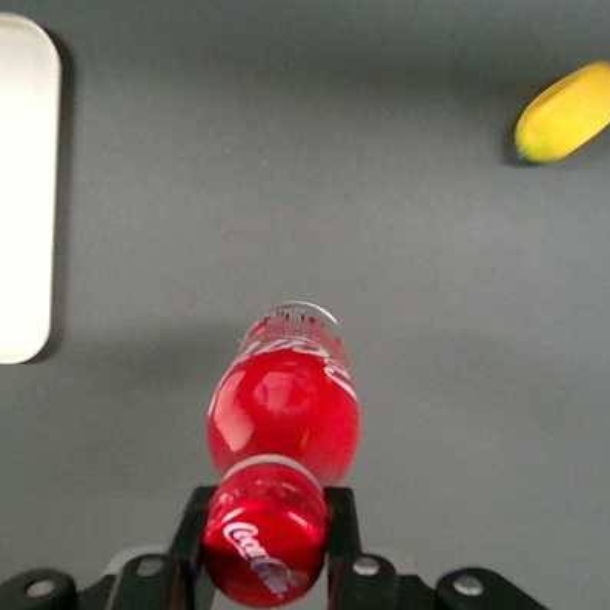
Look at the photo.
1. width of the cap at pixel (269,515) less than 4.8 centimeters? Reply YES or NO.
YES.
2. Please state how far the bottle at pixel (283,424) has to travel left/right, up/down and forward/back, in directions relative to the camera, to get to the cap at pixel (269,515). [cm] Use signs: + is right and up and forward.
(-0.1, -1.0, -4.7)
